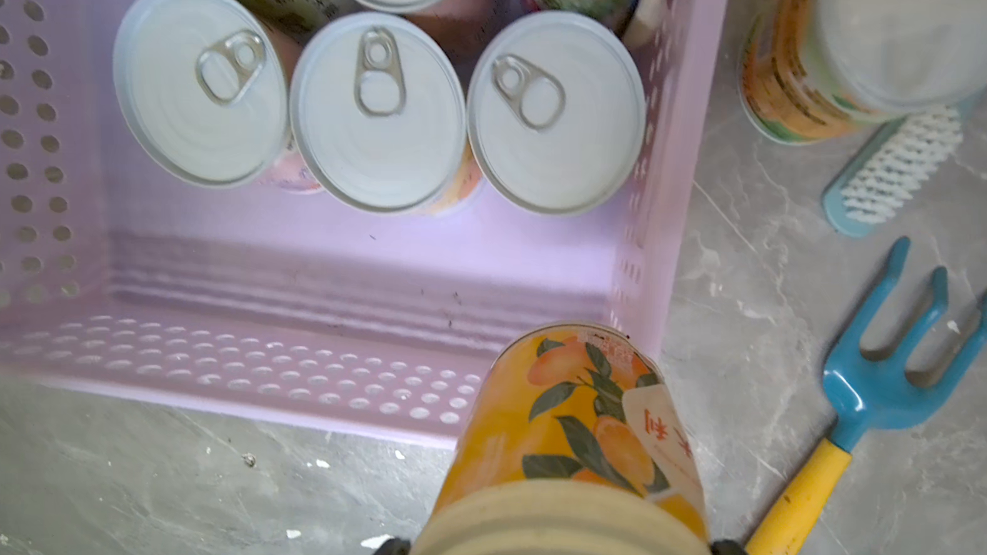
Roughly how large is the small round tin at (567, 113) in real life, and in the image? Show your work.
Real size ≈ 7.6 cm
Edges: (468, 113), (645, 113)
Size in pixels = 645 − 468 = 177 px
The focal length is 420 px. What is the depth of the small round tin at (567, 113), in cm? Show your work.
Depth = focal length × real size ÷ size in pixels = 420 × 7.6 ÷ 177 = 18.0 cm
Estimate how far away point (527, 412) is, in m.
0.098
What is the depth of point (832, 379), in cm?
25.7
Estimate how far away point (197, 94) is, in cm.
18.5
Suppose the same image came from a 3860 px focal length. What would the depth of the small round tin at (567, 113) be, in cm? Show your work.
Depth = focal length × real size ÷ size in pixels = 3860 × 7.6 ÷ 177 = 165.7 cm
